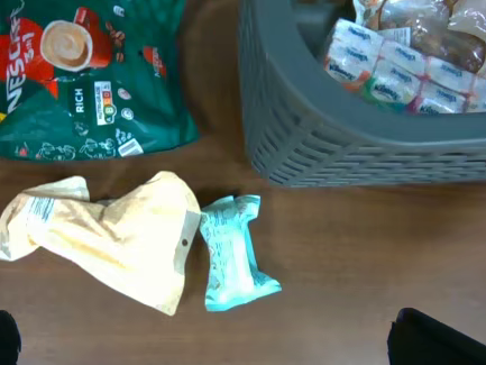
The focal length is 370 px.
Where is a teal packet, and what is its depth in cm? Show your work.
Position in the image: (232, 252)
Edge pixels: (221, 198), (245, 303)
Size in the image = √((245 − 221)² + (303 − 198)²) = 108 px
Physical size ≈ 11.5 cm
Distance from the camera = focal length × physical size ÷ size in the image = 370 × 11.5 ÷ 108 = 39.4 cm
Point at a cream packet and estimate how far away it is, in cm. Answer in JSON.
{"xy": [109, 236], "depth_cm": 38.2}
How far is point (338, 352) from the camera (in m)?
0.412
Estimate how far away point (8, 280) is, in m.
0.392
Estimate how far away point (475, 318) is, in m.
0.436
